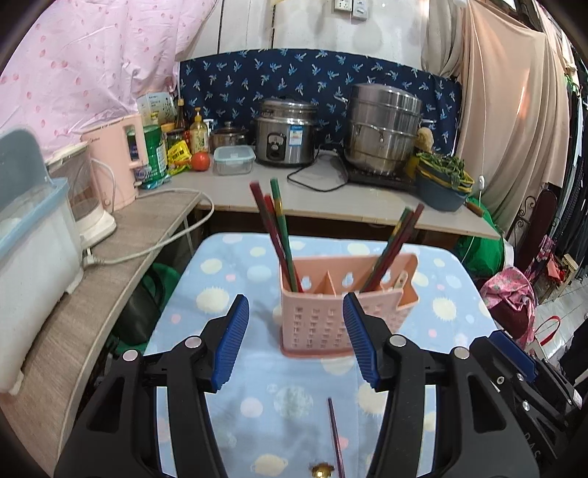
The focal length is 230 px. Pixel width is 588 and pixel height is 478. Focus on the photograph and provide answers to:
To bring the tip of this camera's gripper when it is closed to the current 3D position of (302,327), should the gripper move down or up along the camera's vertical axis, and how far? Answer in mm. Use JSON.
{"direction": "down", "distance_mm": 73}

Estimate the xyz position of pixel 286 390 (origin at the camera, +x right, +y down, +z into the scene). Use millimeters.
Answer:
(-11, 208, 260)

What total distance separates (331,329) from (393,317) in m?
0.09

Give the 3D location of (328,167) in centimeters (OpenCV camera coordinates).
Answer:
(14.1, -29.3, 89.9)

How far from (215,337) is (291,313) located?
0.558 ft

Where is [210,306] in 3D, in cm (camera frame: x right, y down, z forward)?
(-15.0, 12.0, 36.9)

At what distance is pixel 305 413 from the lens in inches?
9.13

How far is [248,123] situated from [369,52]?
0.75m

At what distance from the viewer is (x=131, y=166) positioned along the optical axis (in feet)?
1.59

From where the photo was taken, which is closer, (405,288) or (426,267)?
(405,288)

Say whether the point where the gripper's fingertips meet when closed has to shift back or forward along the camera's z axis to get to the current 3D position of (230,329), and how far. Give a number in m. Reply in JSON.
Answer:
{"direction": "back", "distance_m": 0.041}

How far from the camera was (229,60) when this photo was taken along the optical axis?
2.604ft

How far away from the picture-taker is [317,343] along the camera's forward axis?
0.28 m

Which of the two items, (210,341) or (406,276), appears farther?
(406,276)

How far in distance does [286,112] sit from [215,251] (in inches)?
21.80

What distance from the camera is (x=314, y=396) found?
0.832 ft

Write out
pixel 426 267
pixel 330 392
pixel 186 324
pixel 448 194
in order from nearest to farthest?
pixel 330 392 < pixel 186 324 < pixel 426 267 < pixel 448 194

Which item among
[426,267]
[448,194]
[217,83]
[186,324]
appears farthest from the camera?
[217,83]

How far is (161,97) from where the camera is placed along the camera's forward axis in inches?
30.94

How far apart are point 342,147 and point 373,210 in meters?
0.62

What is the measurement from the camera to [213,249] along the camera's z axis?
50.2 centimetres

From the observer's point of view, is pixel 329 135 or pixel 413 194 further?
pixel 329 135

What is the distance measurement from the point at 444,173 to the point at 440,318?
48.4 centimetres

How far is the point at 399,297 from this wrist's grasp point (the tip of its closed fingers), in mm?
168

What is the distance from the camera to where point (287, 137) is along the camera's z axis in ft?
2.48

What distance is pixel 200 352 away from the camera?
70 mm

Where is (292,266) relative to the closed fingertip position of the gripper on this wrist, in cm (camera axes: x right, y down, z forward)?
(-0.2, -0.2, 12.9)
